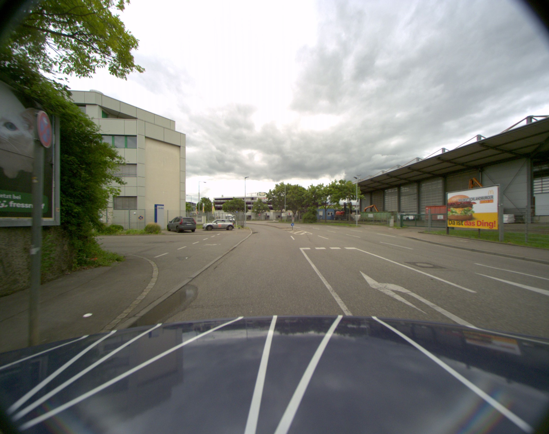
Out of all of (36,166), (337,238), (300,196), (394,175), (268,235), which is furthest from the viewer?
(300,196)

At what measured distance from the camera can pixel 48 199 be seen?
443 centimetres

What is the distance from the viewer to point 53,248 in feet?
15.5

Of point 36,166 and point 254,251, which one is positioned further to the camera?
point 254,251

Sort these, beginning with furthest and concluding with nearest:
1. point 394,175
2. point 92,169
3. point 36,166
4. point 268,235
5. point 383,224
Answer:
point 394,175
point 383,224
point 268,235
point 92,169
point 36,166

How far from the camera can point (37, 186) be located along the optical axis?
419cm

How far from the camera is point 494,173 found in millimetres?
26242

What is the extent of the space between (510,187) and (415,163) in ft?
36.1

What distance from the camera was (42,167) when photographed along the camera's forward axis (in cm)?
429

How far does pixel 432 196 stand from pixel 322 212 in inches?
954

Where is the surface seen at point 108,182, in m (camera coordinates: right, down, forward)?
(-4.88, -1.07, 5.64)

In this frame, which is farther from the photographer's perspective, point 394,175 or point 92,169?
point 394,175

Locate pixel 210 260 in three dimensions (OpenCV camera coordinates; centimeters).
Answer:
(-265, 167, 788)

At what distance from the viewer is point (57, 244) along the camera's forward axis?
4870 millimetres

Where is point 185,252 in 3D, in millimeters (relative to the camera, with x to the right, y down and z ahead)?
(-4442, 1652, 9465)

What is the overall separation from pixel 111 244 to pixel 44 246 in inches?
380

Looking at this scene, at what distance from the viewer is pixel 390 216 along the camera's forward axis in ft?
108

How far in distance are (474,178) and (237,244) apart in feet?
111

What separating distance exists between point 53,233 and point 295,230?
62.7ft

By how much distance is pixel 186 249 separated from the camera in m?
10.6

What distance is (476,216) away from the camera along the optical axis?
1252cm

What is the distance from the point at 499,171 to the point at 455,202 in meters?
21.0

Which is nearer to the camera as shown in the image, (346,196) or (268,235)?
(268,235)
